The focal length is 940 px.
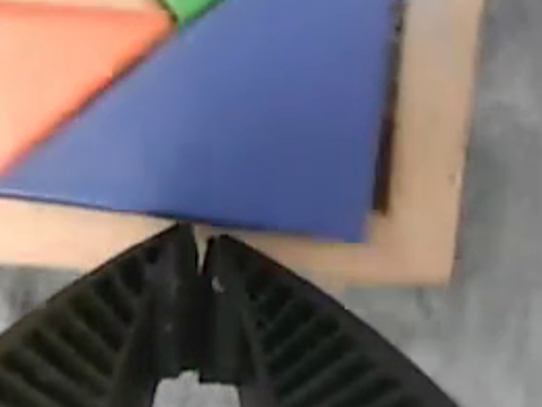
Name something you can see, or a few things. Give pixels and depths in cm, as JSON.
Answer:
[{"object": "dark blue triangle", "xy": [246, 98], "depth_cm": 13.2}]

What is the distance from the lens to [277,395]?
0.334ft

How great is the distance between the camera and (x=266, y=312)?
0.383 feet

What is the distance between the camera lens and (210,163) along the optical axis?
0.135 metres

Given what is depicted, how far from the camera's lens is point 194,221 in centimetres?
13.6

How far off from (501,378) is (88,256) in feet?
0.218

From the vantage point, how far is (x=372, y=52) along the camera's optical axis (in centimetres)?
13.1

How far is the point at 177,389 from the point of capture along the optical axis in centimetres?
15.2

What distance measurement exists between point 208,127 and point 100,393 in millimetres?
46

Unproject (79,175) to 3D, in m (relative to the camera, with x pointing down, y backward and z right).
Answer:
(-0.004, -0.135, -0.028)

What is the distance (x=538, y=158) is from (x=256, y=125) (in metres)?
0.041

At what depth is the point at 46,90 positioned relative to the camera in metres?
0.131

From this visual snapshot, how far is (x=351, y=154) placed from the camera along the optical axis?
13.5cm

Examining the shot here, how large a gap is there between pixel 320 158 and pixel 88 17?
0.126 feet

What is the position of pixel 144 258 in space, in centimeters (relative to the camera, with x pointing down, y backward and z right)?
(0.7, -12.0, -1.6)
